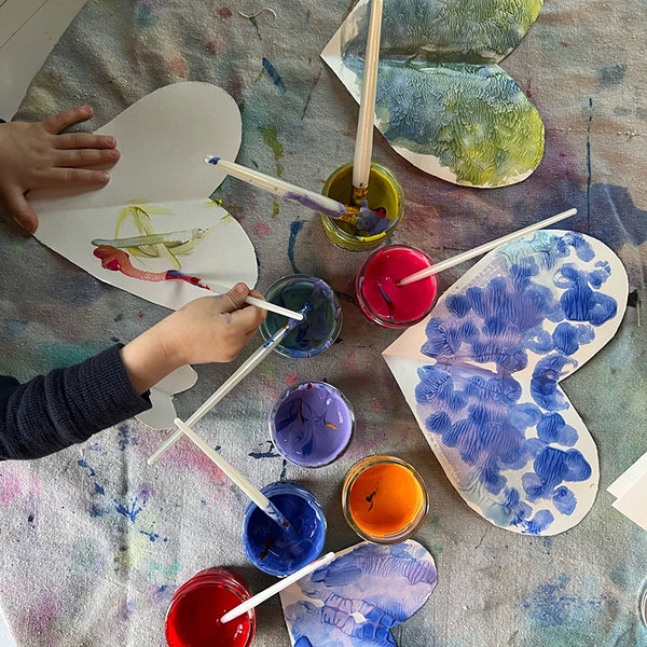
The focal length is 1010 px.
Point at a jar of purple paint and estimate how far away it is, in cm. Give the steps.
Location: (312, 424)
Opposite edges: (287, 459), (336, 388)
Size in the image = sqrt((336 - 287)^2 + (459 - 388)^2) = 86 px
Physical size: about 6.3 cm
Distance = focal length * physical size / size in the image = 1010 * 6.3 / 86 = 74.0 cm
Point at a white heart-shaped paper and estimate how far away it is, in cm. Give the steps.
Location: (514, 376)
Opposite edges: (493, 523), (538, 232)
Size in the image = sqrt((538 - 493)^2 + (523 - 232)^2) = 294 px
Physical size: about 21.7 cm
Distance = focal length * physical size / size in the image = 1010 * 21.7 / 294 = 74.5 cm
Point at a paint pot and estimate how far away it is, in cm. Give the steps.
Location: (280, 539)
Opposite edges: (263, 570), (307, 490)
Size in the image = sqrt((307 - 263)^2 + (570 - 490)^2) = 91 px
Physical size: about 6.7 cm
Distance = focal length * physical size / size in the image = 1010 * 6.7 / 91 = 74.4 cm
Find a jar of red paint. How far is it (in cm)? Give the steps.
Location: (209, 610)
Opposite edges: (166, 631), (250, 593)
Size in the image = sqrt((250 - 166)^2 + (631 - 593)^2) = 92 px
Physical size: about 6.6 cm
Distance = focal length * physical size / size in the image = 1010 * 6.6 / 92 = 72.5 cm
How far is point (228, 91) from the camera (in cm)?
76.3
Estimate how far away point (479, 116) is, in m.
0.757
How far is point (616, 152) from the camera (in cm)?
76.2
